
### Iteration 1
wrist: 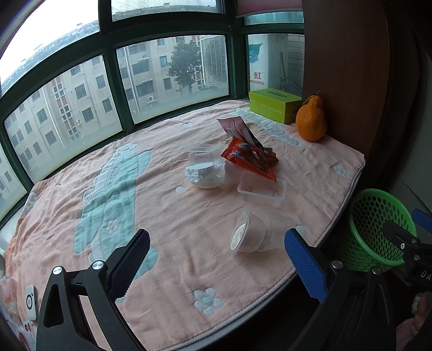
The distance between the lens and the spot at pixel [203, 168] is 30.7 centimeters.
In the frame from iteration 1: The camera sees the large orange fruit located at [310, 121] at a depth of 40.5 centimeters.

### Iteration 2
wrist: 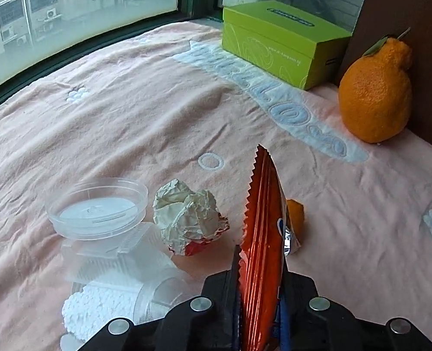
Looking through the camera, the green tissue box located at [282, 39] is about 36.6 centimeters away.
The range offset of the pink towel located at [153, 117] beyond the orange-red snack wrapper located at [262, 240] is 24.9 centimeters.
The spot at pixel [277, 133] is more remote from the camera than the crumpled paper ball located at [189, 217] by 14.5 centimeters.

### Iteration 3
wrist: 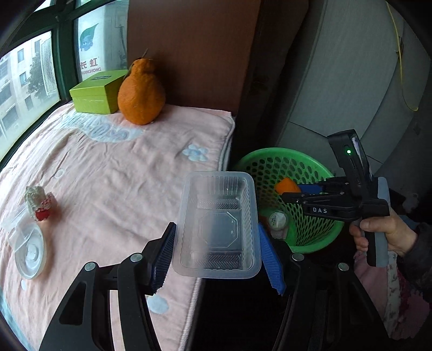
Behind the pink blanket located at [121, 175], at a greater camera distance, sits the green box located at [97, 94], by 6.8 centimeters.
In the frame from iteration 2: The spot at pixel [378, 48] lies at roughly 27.1 centimeters from the camera.

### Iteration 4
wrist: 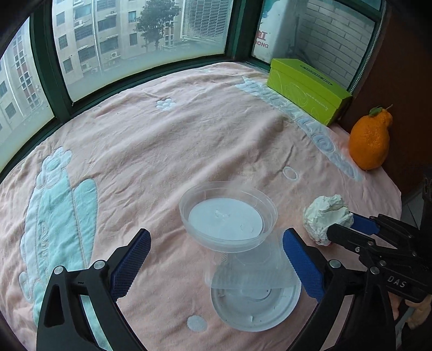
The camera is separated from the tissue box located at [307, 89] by 30.1 centimeters.
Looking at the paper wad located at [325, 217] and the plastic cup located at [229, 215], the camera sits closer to the paper wad.
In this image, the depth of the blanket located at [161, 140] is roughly 23.8 centimeters.

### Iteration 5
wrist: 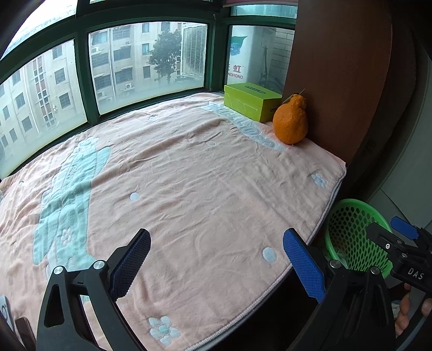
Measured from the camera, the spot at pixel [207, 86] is 78.4 centimeters away.
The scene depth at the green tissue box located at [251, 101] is 50.1 centimeters.
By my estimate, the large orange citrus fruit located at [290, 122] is 38.6 centimeters from the camera.
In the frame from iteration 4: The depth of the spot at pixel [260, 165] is 23.1 centimeters.
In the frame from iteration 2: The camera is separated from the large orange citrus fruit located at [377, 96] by 26.8 centimeters.
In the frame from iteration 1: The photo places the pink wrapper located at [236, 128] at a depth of 33.8 centimeters.
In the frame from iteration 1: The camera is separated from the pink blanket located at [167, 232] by 27.4 centimeters.
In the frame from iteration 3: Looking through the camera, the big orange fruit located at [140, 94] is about 26.4 centimeters away.
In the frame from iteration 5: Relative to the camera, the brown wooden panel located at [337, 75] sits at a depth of 28.8 centimeters.
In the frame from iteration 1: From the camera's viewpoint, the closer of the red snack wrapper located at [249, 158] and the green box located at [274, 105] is the red snack wrapper.
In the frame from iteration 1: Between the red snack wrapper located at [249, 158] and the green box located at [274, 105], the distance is 35.4 centimeters.
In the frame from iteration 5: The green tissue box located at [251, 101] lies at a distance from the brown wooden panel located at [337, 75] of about 30.3 centimeters.
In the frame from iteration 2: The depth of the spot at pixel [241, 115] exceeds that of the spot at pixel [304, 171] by 6.2 centimeters.
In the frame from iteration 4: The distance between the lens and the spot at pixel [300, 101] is 33.8 centimeters.
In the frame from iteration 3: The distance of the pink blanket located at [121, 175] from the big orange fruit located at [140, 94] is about 16.2 centimeters.
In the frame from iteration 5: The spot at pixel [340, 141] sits 37.9 centimeters from the camera.
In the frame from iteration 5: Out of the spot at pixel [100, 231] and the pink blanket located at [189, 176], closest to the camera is the spot at pixel [100, 231].
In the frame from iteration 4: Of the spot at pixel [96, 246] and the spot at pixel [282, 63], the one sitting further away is the spot at pixel [282, 63].
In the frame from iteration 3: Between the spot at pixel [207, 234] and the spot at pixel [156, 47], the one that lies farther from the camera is the spot at pixel [156, 47].
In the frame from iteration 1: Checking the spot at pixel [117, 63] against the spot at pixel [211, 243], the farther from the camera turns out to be the spot at pixel [117, 63].
